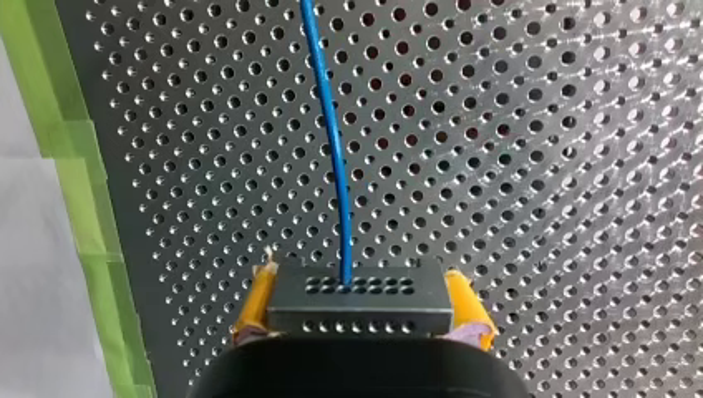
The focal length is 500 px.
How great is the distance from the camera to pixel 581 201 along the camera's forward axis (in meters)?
0.34

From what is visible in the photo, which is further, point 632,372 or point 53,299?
point 53,299

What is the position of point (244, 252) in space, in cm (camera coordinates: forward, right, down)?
(38.8, -8.5, 3.1)

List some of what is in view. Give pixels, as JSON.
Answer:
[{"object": "connector", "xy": [360, 297]}]

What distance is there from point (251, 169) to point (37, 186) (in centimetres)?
18.1

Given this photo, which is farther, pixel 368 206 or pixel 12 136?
pixel 12 136

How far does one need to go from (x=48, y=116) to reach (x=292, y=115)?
0.19m

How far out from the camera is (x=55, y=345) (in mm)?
456

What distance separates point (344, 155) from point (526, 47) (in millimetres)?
136

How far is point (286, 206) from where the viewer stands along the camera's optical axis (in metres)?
0.38

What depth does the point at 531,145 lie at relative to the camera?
0.33 meters

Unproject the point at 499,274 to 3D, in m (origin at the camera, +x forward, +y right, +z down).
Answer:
(0.362, 0.106, 0.045)

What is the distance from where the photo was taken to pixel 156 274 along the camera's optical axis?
1.337 ft

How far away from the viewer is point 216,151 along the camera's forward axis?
0.36 m

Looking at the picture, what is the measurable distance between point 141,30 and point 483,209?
266 millimetres

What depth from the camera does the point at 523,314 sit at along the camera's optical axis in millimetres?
370

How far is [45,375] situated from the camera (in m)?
0.47

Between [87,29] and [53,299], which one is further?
[53,299]
